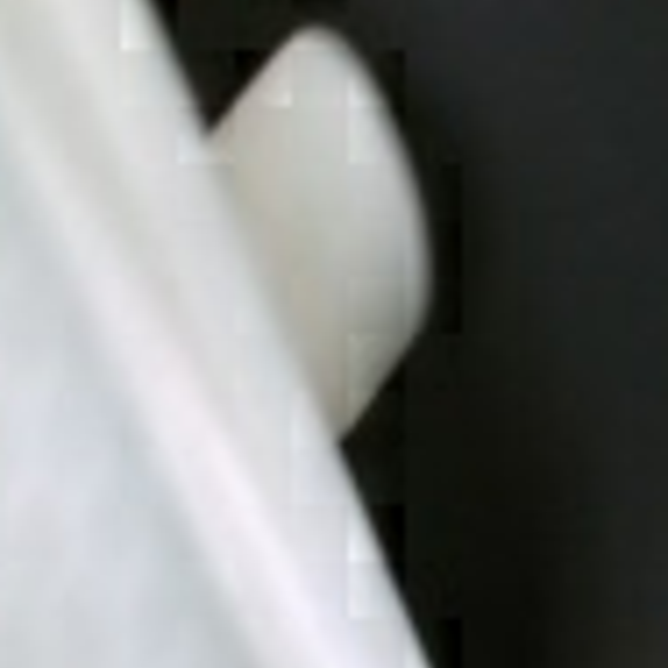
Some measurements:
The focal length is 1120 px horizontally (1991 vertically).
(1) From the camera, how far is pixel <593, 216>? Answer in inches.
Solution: 4.5 in.
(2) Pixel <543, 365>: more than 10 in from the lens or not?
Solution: No
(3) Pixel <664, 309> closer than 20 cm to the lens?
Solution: Yes
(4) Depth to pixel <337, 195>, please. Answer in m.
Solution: 0.111 m or so.
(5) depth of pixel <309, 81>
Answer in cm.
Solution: Depth: 11.3 cm.
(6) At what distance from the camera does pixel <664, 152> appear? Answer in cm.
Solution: Roughly 11.2 cm.
